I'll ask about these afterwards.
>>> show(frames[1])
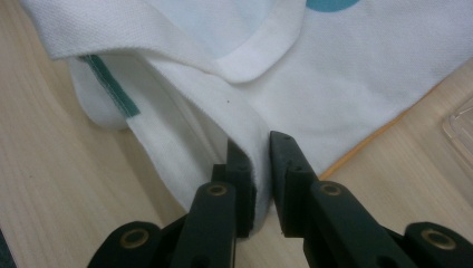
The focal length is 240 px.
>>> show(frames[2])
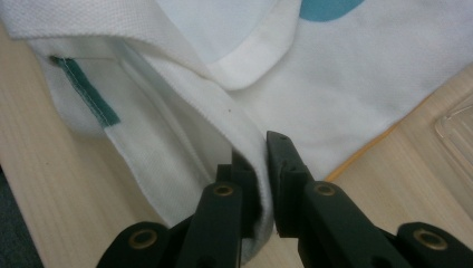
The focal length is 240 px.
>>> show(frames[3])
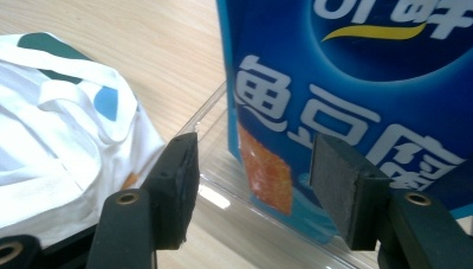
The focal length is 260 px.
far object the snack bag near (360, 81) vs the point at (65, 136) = the point at (65, 136)
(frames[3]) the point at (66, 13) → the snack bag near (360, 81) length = 20.4 in
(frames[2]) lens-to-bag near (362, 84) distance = 6.6 in
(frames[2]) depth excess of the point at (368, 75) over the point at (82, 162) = 1.0 in
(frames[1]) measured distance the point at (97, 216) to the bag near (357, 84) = 7.0 in
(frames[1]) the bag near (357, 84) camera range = 6.5 in
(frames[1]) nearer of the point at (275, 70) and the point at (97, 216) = the point at (97, 216)
